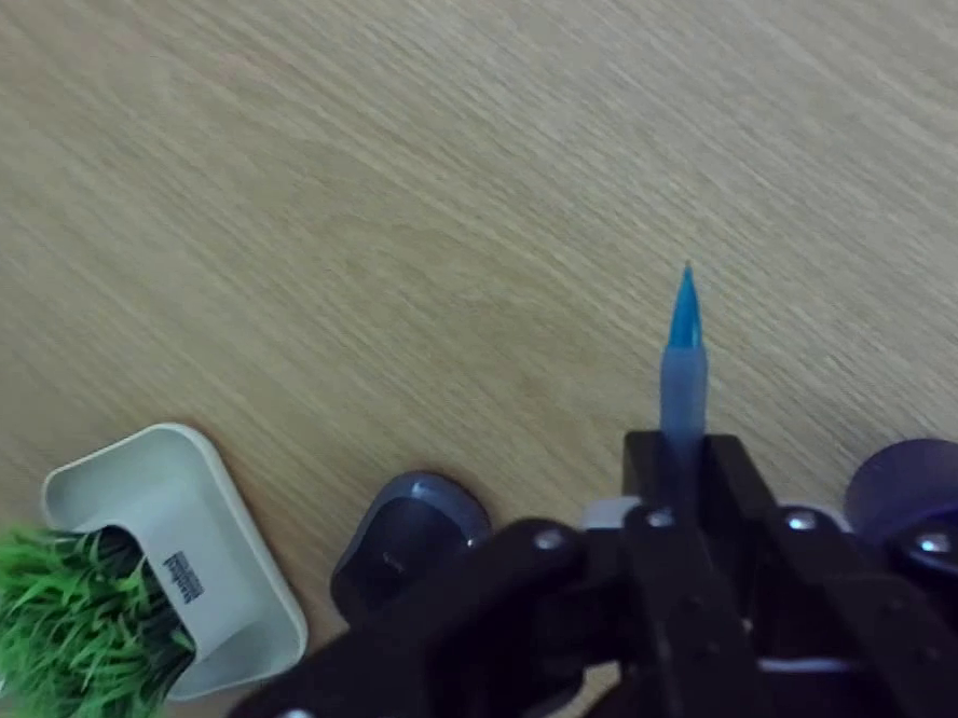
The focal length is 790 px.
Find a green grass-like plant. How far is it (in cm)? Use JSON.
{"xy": [79, 634], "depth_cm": 34.4}
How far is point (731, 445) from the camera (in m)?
0.162
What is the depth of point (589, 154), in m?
0.297
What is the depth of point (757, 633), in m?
0.131
